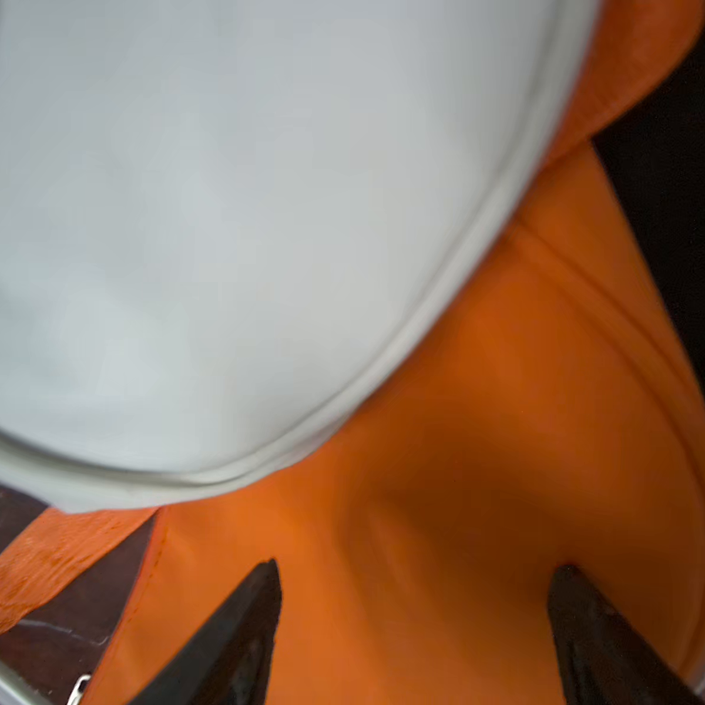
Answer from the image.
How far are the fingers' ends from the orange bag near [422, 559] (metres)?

0.010 m

